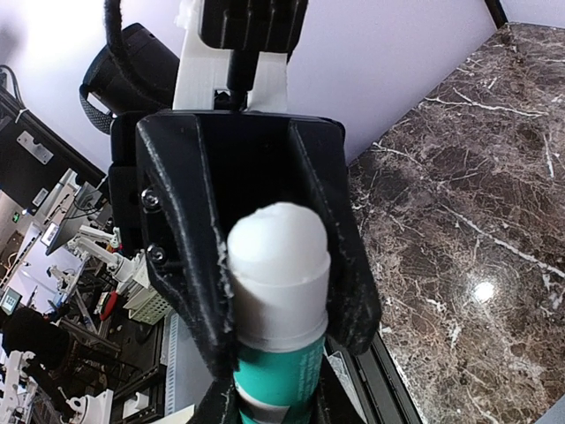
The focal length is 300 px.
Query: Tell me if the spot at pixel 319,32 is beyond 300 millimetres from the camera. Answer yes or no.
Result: yes
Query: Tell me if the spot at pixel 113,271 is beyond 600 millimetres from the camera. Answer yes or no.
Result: yes
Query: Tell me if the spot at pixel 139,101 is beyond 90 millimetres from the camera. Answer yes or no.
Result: yes
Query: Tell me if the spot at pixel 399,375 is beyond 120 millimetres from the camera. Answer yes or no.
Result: yes
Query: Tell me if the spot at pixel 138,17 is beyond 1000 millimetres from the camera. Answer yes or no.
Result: no
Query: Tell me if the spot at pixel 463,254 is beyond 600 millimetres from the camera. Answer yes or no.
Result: no
